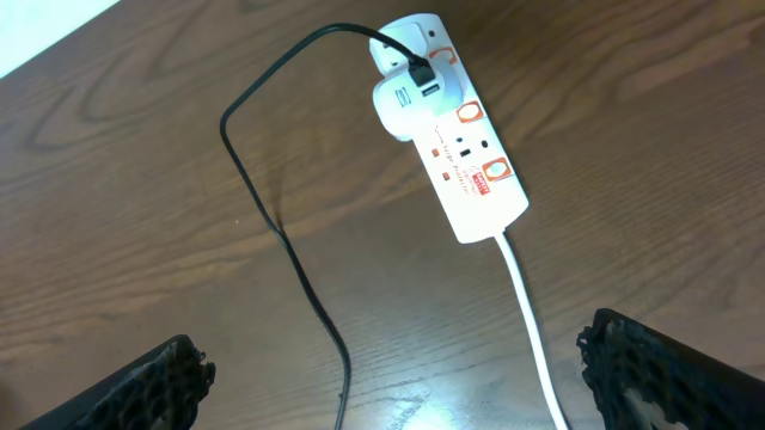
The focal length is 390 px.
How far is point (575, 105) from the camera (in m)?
0.33
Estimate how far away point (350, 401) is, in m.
0.36
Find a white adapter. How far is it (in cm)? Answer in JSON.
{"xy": [432, 114], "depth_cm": 30.0}
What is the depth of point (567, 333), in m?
0.32
